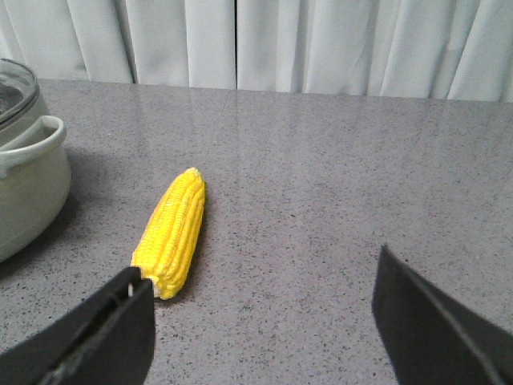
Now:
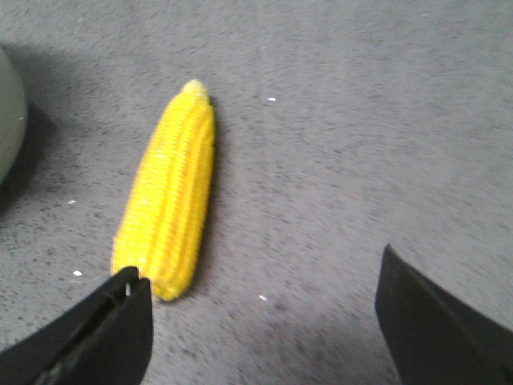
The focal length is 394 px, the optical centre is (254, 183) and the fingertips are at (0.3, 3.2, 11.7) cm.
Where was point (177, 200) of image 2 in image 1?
[179, 228]
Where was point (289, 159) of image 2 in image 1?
[258, 219]
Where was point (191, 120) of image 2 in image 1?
[191, 187]
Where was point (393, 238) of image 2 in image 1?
[330, 266]
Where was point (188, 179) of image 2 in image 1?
[187, 218]
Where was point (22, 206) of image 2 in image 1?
[57, 247]
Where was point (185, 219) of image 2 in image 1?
[183, 241]
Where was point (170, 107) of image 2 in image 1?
[176, 179]
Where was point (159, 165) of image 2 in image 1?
[168, 209]
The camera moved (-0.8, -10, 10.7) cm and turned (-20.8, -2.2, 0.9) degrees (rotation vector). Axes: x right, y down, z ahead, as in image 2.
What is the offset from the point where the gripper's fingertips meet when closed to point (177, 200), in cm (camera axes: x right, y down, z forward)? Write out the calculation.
Match in image 1: (179, 228)
Lens distortion: small
With the camera's turn undone = (179, 228) rotated by (20.8, 2.2, -0.9) degrees = (193, 84)
Shift in y = 84 − 200 = -116 px
Pixels from centre = 84 − 183 = -99 px
Depth = (focal length × move down − pixels from centre × move ahead) / shift = (394 × (-10) − (-99) × 10.7) / (-116) = (-3940 − (-1059.3)) / (-116) = -2880.7 / (-116) = 24.8 cm
Right of the camera = (x − centre x) × depth / focal length = (177 − 254) × 24.8 / 394 = -4.8 cm
Down from the camera = (y − centre y) × depth / focal length = (200 − 183) × 24.8 / 394 = 1.1 cm
From the fingertips = (right, down, depth) − fingertips = (-4.8, 1.1, 24.8) − (0.3, 3.2, 11.7) = (-5.1, -2.1, 13.1) cm
Between the fingers? no
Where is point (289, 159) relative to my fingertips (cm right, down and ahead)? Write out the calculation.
Match in image 1: (258, 219)
Lens distortion: small
With the camera's turn undone = (258, 219) rotated by (20.8, 2.2, -0.9) degrees = (273, 73)
Shift in y = 73 − 159 = -86 px
Pixels from centre = 73 − 183 = -110 px
Depth = (focal length × move down − pixels from centre × move ahead) / shift = (394 × (-10) − (-110) × 10.7) / (-86) = (-3940 − (-1177)) / (-86) = -2763 / (-86) = 32.1 cm
Right of the camera = (x − centre x) × depth / focal length = (289 − 254) × 32.1 / 394 = 2.9 cm
Down from the camera = (y − centre y) × depth / focal length = (159 − 183) × 32.1 / 394 = -2.0 cm
From the fingertips = (right, down, depth) − fingertips = (2.9, -2.0, 32.1) − (0.3, 3.2, 11.7) = (2.6, -5.2, 20.4) cm
Between the fingers? no
